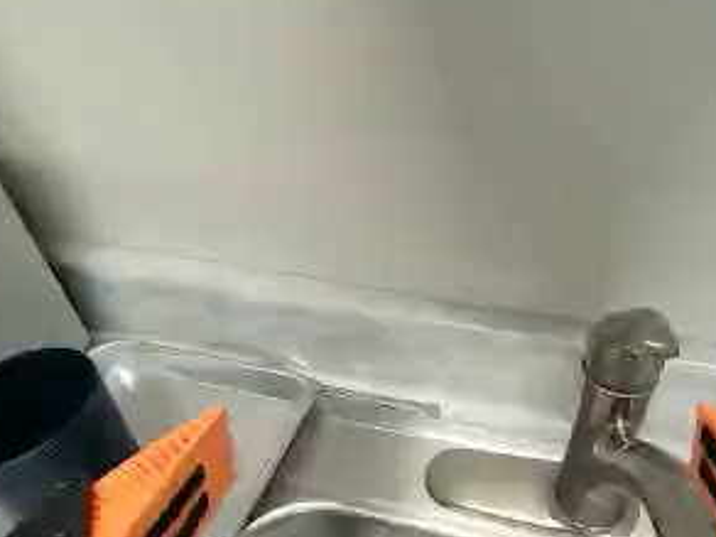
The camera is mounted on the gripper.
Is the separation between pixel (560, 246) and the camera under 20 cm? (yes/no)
No
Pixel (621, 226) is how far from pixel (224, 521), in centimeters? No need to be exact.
Around 37 cm, point to point.
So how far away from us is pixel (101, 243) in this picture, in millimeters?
Somewhere near 626 mm.
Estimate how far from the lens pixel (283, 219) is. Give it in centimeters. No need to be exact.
The camera is 52 cm from pixel (283, 219).
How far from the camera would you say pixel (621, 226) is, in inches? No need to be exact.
Maybe 16 in.
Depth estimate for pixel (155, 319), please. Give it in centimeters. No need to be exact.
62 cm or so.
